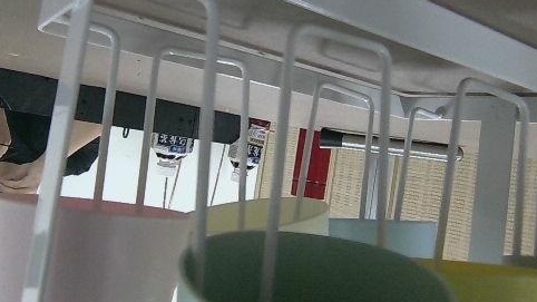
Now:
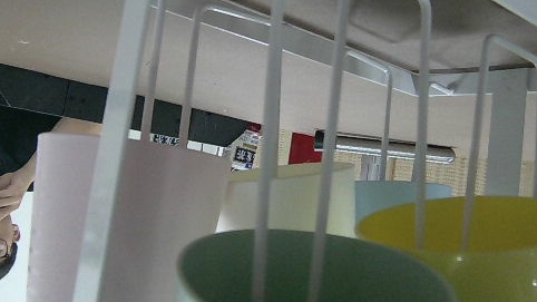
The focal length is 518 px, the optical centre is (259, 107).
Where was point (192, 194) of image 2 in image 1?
[141, 257]
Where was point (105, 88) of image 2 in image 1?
[106, 89]
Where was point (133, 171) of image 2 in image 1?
[75, 238]
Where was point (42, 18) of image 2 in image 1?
[24, 38]
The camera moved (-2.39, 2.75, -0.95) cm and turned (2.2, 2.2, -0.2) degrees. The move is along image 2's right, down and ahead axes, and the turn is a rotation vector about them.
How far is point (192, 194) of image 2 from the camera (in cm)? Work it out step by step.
Match in image 1: (141, 257)
Lens distortion: small
Without the rotation = (141, 257) rotated by (-2.2, -2.2, 0.2) degrees = (118, 280)
Shift in y = 280 - 194 = 86 px
Pixels from centre = 280 - 107 = 173 px
Depth = (focal length × move down - pixels from centre × move ahead) / shift = (518 × 2.75 - 173 × (-0.95)) / 86 = (1424.5 - (-164.35)) / 86 = 1588.85 / 86 = 18.5 cm
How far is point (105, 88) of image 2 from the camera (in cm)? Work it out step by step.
Match in image 1: (106, 89)
Lens distortion: small
Without the rotation = (106, 89) rotated by (-2.2, -2.2, 0.2) degrees = (84, 108)
Shift in x = 84 - 105 = -21 px
Pixels from centre = 84 - 259 = -175 px
Depth = (focal length × move right - pixels from centre × move ahead) / shift = (518 × (-2.39) - (-175) × (-0.95)) / (-21) = (-1238.02 - 166.25) / (-21) = -1404.27 / (-21) = 66.9 cm
